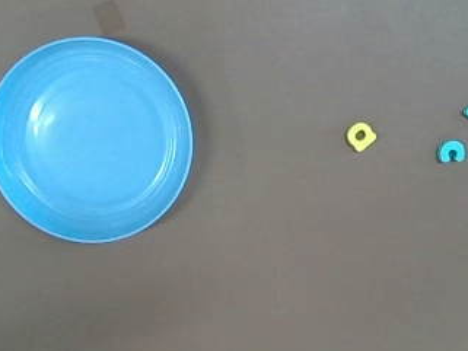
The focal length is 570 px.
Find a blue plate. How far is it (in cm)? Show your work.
Location: (86, 124)
Endpoints: (88, 37), (88, 242)
Apparent size = 242 − 37 = 205 px
Physical size ≈ 19.8 cm
Depth = focal length × physical size / apparent size = 570 × 19.8 / 205 = 55.1 cm
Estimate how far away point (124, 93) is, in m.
0.549
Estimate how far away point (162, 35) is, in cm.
54.6
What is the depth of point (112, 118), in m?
0.553
